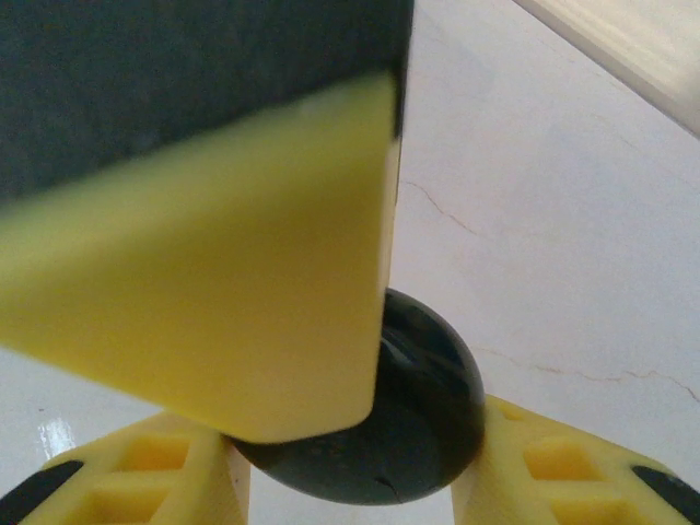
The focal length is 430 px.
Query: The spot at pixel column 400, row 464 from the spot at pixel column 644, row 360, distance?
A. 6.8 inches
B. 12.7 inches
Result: B
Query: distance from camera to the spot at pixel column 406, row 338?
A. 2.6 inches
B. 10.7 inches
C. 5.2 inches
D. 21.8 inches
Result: A
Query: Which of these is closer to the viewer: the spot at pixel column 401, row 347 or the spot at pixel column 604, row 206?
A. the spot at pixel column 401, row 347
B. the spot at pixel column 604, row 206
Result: A
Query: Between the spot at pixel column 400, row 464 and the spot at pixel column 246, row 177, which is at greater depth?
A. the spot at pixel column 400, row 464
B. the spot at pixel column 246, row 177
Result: A
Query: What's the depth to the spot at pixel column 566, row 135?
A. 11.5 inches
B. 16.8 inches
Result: B
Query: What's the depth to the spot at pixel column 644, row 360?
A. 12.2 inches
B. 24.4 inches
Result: A
